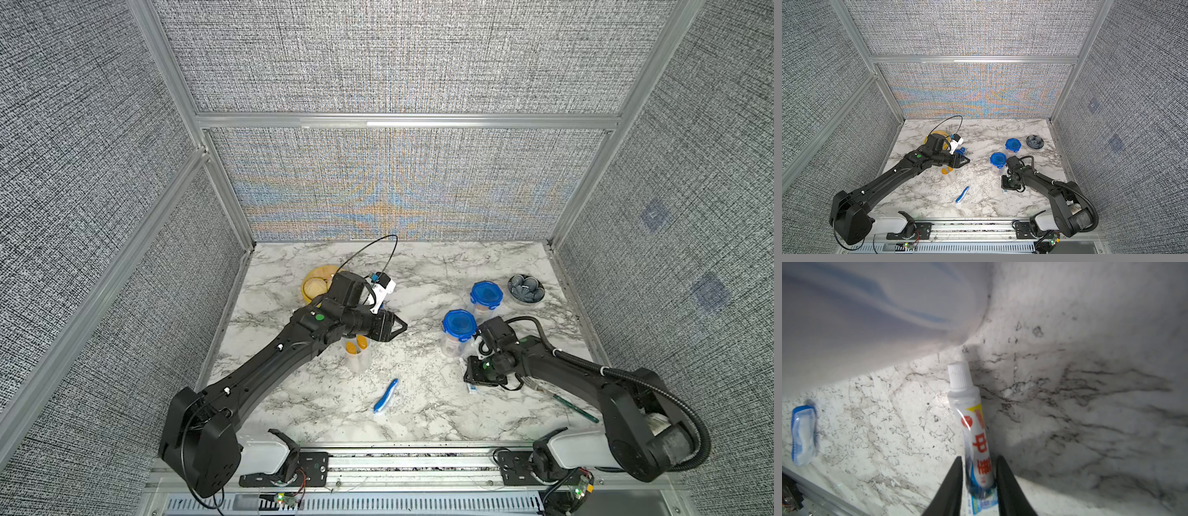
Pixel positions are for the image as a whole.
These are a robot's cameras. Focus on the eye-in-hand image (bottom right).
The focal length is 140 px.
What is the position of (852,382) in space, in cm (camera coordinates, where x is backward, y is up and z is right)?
(-12.5, 0.1, -11.3)

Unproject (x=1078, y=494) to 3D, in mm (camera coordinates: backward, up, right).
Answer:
(-82, -59, 58)

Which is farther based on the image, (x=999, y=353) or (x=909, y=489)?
(x=909, y=489)

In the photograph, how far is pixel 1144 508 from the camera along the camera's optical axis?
0.239 feet

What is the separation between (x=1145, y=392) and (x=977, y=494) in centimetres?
9.3

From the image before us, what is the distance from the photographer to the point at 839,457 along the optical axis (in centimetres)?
17.4

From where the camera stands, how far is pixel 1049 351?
0.226 feet

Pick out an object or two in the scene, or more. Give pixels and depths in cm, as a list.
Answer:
- small white toothpaste tube [972,415]: 7.4 cm

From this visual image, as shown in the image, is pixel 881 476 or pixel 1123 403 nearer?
pixel 1123 403

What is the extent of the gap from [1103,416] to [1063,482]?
0.043 m

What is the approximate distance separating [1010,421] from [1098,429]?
0.044 m

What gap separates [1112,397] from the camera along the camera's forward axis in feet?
0.215

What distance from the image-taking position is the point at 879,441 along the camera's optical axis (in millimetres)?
137

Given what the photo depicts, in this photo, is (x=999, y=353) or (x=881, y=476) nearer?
(x=999, y=353)

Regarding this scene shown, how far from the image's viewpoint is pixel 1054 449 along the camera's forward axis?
80 mm

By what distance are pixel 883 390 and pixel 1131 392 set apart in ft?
0.502

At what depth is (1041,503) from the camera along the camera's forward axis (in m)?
0.093

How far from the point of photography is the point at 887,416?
122 millimetres
